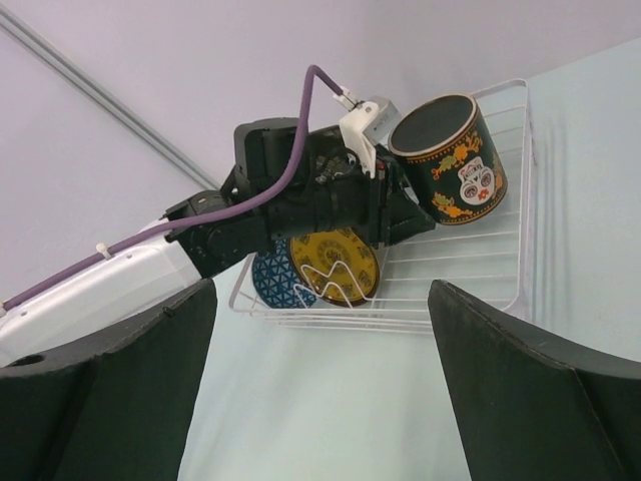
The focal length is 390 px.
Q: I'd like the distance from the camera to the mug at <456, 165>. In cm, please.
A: 39.0cm
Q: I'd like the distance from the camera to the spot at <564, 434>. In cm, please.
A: 6.6cm
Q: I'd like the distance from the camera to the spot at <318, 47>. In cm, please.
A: 64.3cm
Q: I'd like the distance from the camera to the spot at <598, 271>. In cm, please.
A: 40.3cm
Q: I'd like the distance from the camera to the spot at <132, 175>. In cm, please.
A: 91.1cm
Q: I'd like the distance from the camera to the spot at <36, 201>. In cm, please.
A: 75.5cm
